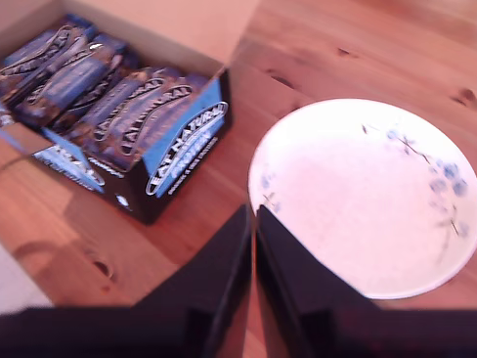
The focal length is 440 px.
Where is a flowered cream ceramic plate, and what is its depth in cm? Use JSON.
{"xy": [364, 181], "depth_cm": 41.3}
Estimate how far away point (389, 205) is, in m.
0.397
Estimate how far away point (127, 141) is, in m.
0.378
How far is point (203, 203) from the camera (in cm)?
41.5
